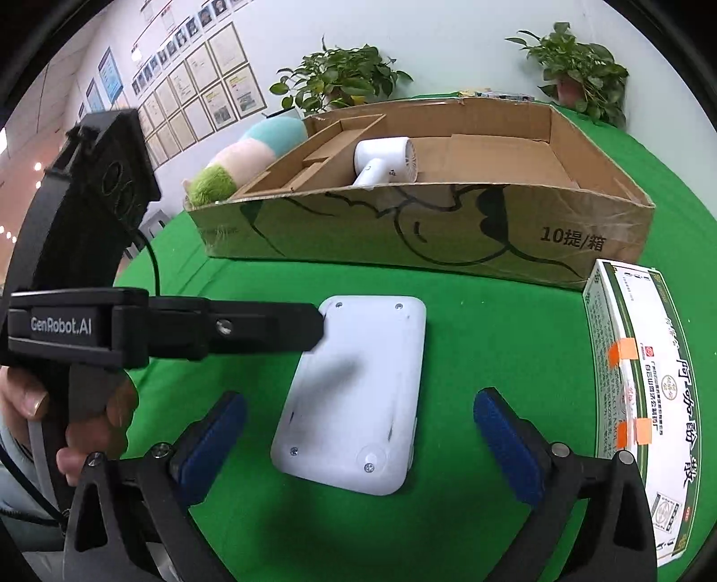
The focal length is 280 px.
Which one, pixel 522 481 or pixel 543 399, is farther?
pixel 543 399

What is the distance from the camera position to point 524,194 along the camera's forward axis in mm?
123

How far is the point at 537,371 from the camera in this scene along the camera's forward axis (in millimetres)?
129

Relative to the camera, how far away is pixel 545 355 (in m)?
0.132

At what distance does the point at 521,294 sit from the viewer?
0.532ft

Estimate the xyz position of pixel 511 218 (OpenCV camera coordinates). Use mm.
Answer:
(90, -56, 140)

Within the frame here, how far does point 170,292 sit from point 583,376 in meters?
0.394

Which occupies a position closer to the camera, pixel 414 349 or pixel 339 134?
pixel 414 349

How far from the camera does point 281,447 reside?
0.120m

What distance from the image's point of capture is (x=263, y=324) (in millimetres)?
86

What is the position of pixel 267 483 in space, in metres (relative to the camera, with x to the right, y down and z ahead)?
(-0.052, 0.097, 0.127)

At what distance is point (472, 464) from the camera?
11.1 cm

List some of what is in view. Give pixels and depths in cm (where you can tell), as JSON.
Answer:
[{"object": "carton", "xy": [637, 390]}, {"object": "green cloth", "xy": [493, 340], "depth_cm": 14.9}, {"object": "box", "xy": [426, 228], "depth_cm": 17.2}]

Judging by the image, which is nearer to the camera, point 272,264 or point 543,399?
point 543,399

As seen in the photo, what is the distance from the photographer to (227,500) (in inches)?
4.84

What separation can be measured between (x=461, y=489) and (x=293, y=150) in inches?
13.22

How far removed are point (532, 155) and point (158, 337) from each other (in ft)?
1.395

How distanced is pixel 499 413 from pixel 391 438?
49 mm
